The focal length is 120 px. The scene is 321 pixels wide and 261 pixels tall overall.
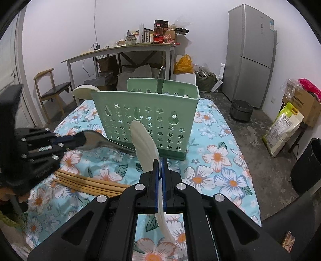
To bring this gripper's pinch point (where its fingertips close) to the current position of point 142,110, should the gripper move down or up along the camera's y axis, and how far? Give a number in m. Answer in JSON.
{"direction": "up", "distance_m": 0.071}

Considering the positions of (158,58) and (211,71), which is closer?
(158,58)

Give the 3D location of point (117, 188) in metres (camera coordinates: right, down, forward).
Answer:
(-0.072, 0.094, 0.187)

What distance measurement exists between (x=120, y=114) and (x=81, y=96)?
94mm

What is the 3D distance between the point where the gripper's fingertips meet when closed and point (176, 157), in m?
0.129

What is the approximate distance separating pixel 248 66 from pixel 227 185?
1802 millimetres

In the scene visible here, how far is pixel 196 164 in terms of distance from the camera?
0.770 feet

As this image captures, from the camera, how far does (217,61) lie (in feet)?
5.666

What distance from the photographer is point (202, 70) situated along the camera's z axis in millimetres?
1710

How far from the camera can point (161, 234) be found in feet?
0.444

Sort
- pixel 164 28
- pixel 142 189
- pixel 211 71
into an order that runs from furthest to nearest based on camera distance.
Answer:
pixel 211 71
pixel 164 28
pixel 142 189

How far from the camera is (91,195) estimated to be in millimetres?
173

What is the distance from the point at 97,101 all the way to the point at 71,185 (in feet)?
0.560

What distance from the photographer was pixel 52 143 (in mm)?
131

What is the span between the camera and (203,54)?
1.725 meters

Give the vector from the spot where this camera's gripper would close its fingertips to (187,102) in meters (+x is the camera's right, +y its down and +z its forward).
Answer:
(0.038, -0.078, 0.034)

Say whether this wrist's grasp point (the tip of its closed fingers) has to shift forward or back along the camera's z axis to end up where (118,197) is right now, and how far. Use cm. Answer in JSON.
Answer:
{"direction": "back", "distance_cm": 5.9}

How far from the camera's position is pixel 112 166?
0.736ft

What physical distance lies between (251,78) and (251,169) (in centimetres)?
134.1

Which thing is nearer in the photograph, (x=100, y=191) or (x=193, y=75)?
(x=100, y=191)

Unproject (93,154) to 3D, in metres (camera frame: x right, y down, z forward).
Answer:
(-0.147, 0.050, 0.249)

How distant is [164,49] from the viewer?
2.602 feet

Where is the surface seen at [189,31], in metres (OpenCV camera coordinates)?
(0.515, -1.710, 1.512)

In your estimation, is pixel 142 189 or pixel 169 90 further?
pixel 169 90

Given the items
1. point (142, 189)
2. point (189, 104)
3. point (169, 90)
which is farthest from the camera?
point (169, 90)

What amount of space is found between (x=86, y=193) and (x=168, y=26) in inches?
83.04

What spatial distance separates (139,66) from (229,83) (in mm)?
1442
